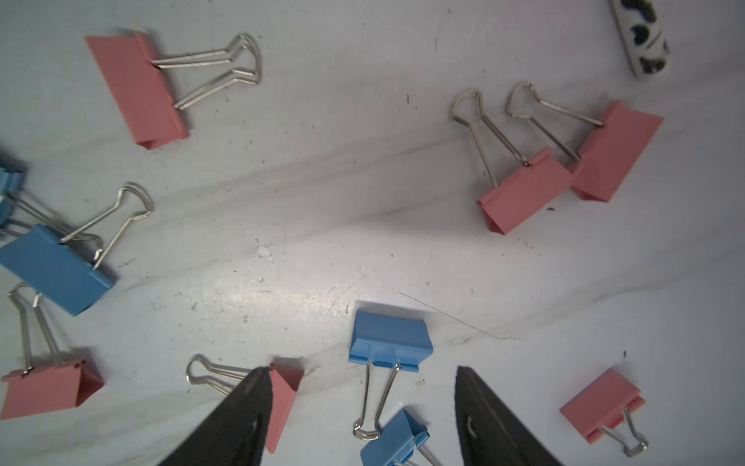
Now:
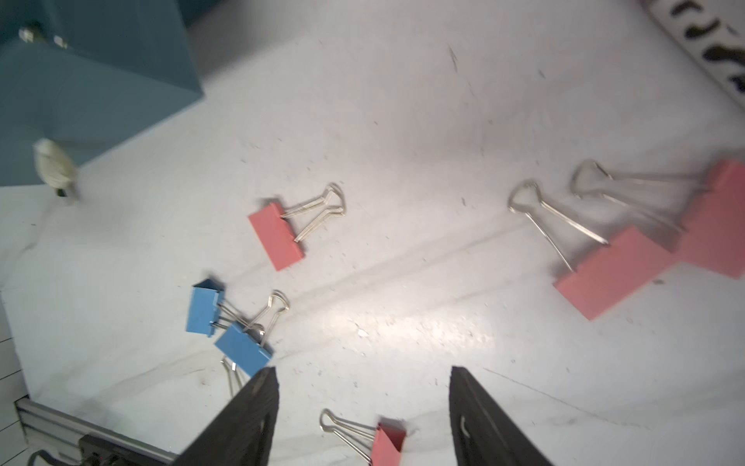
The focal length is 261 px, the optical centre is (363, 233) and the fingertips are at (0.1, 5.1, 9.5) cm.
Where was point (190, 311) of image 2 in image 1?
out of view
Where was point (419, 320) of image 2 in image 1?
[338, 236]
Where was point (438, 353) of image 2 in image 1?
[354, 276]
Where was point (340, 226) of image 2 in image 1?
[249, 100]
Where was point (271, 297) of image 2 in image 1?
[122, 193]
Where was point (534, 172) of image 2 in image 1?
[479, 82]
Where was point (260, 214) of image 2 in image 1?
[115, 45]
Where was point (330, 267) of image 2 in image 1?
[227, 157]
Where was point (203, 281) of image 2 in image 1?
out of view
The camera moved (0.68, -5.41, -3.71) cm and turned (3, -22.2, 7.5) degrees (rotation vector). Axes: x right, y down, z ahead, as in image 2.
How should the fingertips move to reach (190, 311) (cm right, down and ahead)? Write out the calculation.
Match in image 1: out of view, so can't triangulate
Estimated depth ≈ 26.1 cm
Right of the camera ≈ -17.3 cm
Down from the camera ≈ 7.3 cm
Offset = (right, down, depth) - fingertips = (-17.3, 7.3, 26.1) - (0.1, 5.1, 9.5) = (-17.4, 2.2, 16.6) cm
If I closed now, would that point be between the fingertips? no
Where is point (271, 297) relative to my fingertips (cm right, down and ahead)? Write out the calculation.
Match in image 1: (122, 193)
Lens distortion: small, but non-square pixels can throw off triangulation
Estimated depth ≈ 24.4 cm
Right of the camera ≈ -8.6 cm
Down from the camera ≈ 5.6 cm
Offset = (right, down, depth) - fingertips = (-8.6, 5.6, 24.4) - (0.1, 5.1, 9.5) = (-8.7, 0.5, 14.9) cm
If I closed now, would that point be between the fingertips? no
